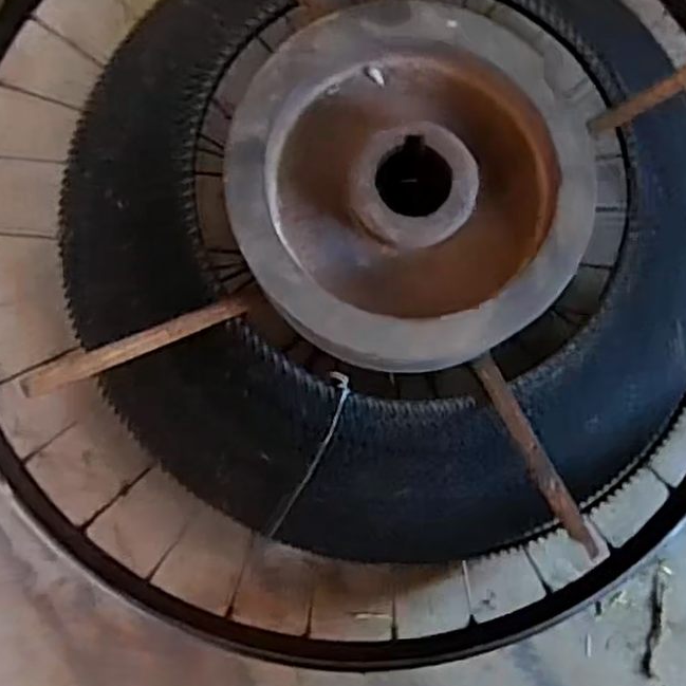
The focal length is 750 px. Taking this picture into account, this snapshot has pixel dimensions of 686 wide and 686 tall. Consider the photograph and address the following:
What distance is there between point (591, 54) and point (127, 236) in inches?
12.37

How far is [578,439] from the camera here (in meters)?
0.485

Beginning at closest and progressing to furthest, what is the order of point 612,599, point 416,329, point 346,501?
point 416,329 → point 346,501 → point 612,599

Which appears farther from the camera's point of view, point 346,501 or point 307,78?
point 346,501

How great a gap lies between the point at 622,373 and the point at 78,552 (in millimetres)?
389

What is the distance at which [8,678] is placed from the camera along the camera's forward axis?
61.7 cm

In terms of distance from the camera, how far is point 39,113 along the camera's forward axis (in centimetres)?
68.2

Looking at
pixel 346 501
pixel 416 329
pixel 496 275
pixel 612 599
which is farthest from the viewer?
pixel 612 599

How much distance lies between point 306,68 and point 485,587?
0.420m

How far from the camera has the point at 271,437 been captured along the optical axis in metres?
0.482

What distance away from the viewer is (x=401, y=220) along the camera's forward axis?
40.2 cm

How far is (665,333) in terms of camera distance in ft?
1.606

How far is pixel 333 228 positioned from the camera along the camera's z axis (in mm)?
424

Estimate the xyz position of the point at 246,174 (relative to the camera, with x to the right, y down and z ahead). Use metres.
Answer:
(-0.047, -0.086, 0.391)

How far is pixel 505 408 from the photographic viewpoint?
1.402 feet

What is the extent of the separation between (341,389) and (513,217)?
0.141 m

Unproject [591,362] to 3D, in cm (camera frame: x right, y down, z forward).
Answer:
(15.6, 1.2, 45.5)

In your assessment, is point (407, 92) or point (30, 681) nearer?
point (407, 92)

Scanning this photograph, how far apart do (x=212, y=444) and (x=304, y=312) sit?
169 mm

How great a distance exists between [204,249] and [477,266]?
0.161 meters

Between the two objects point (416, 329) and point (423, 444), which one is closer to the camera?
point (416, 329)

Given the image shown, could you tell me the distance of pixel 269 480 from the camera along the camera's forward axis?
1.654 ft

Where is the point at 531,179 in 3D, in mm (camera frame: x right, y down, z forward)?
(108, -94, 419)
